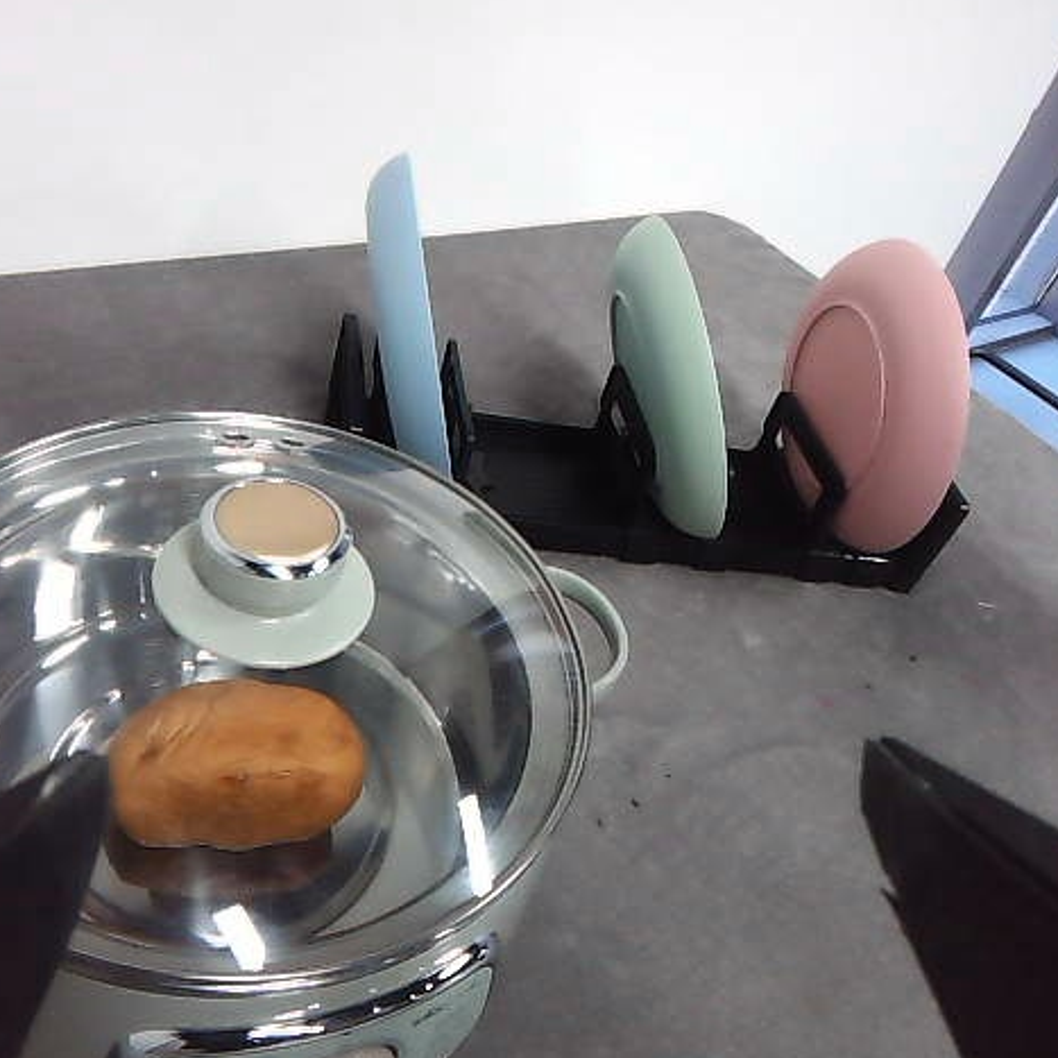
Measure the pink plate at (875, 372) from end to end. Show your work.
True size ≈ 17.4 cm
Endpoints: (843, 260), (931, 520)
Size in pixels = sqrt((931 - 843)^2 + (520 - 260)^2) = 274 px
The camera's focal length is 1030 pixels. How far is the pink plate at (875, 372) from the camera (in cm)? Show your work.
Depth = focal length * true size / size in pixels = 1030 * 17.4 / 274 = 65.4 cm
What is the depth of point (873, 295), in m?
0.616
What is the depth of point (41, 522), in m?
0.387
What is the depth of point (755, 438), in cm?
81.6
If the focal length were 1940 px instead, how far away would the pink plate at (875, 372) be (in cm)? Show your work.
Depth = focal length * true size / size in pixels = 1940 * 17.4 / 274 = 123.2 cm
